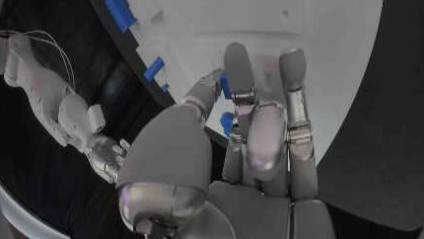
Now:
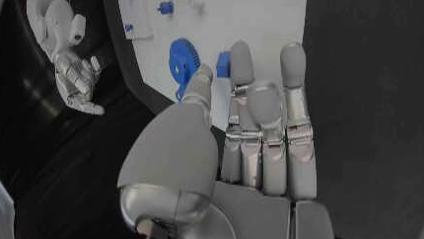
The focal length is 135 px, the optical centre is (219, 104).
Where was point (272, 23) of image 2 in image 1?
[315, 132]
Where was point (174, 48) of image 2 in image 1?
[228, 122]
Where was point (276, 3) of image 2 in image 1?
[320, 125]
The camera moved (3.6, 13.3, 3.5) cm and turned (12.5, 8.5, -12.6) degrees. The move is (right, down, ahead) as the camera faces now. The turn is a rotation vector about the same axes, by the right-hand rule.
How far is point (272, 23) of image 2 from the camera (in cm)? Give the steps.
Same point in image 1: (315, 132)
Lens distortion: too large to triangulate
Estimated depth ≈ 10.3 cm
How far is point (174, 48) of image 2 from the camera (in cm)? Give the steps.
Same point in image 1: (228, 122)
Lens distortion: too large to triangulate
Estimated depth ≈ 17.9 cm
